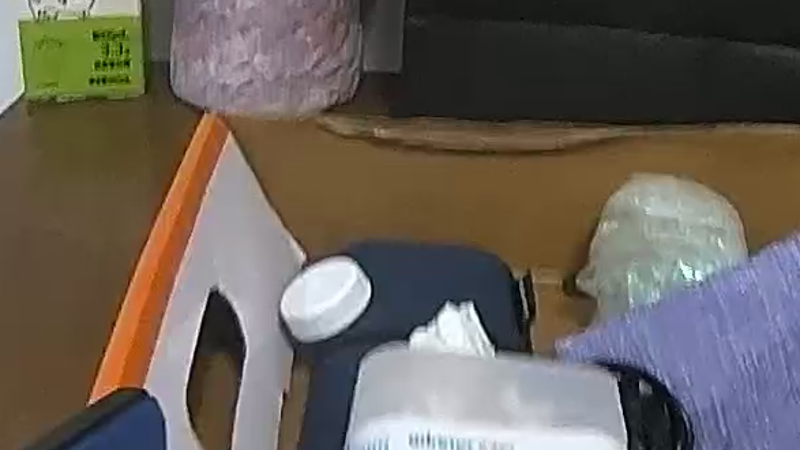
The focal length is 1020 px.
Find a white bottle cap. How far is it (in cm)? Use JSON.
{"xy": [329, 293], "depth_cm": 32.2}
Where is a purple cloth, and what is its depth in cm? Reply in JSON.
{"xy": [752, 342], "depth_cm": 30.9}
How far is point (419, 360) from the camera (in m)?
0.233
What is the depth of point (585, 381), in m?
0.239
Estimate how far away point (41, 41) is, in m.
0.533
